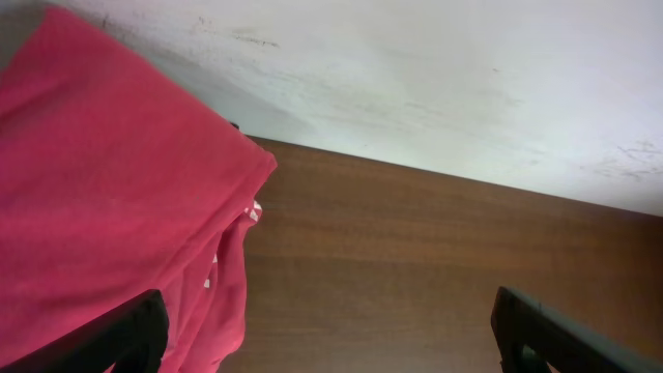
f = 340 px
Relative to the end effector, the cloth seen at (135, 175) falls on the left.
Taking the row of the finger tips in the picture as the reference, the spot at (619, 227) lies above it.
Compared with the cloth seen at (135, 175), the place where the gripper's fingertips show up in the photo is lower.
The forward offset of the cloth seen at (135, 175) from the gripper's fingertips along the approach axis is 13 centimetres.
